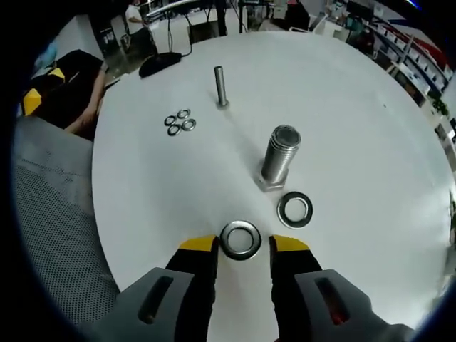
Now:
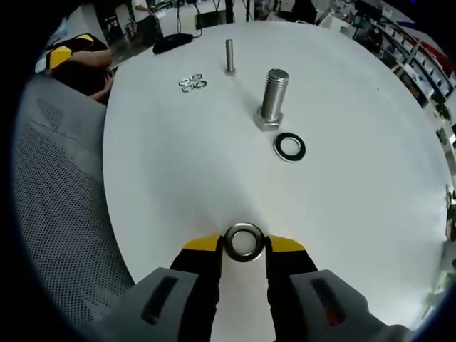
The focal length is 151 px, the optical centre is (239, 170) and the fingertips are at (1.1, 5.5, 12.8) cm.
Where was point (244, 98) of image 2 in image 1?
[241, 142]
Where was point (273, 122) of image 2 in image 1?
[277, 183]
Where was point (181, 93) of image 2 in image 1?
[167, 136]
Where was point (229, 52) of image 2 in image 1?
[219, 83]
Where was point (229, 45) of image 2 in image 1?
[219, 75]
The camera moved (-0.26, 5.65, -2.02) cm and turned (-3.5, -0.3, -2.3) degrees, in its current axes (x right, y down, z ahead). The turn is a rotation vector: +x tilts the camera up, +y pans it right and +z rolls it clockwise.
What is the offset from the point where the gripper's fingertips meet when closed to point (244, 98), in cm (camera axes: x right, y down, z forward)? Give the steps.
In image 1: (241, 142)
Lens distortion: too large to triangulate
Depth ~ 18.1 cm
Right of the camera ~ 0.7 cm
Down from the camera ~ -9.3 cm
From the fingertips = (right, down, depth) - fingertips = (0.7, -9.3, 18.1) - (1.1, 5.5, 12.8) = (-0.4, -14.8, 5.3) cm
Between the fingers? no
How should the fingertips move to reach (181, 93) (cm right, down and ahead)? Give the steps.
In image 1: (167, 136)
Lens distortion: too large to triangulate
Depth ~ 18.8 cm
Right of the camera ~ -8.5 cm
Down from the camera ~ -11.2 cm
From the fingertips = (right, down, depth) - fingertips = (-8.5, -11.2, 18.8) - (1.1, 5.5, 12.8) = (-9.6, -16.7, 6.0) cm
Between the fingers? no
